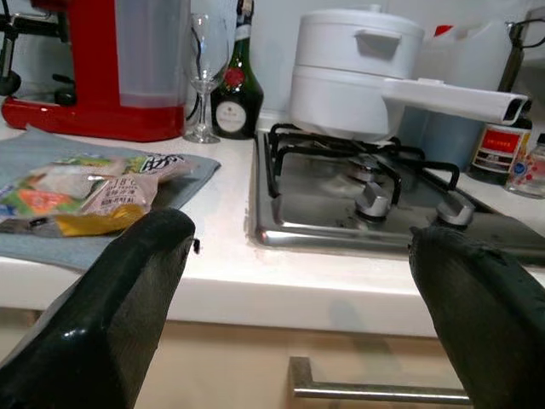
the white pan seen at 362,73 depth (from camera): 46.6 cm
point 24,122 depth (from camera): 52.4 cm
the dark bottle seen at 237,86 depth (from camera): 60.1 cm
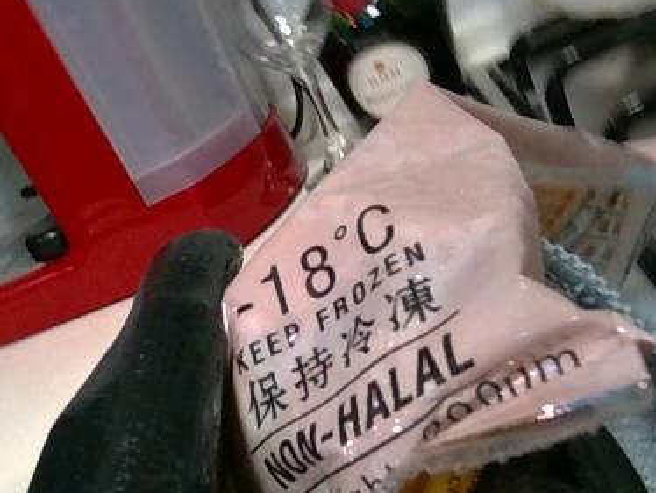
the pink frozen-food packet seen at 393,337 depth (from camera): 6.1 cm
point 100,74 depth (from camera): 39.7 cm
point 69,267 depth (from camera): 45.0 cm
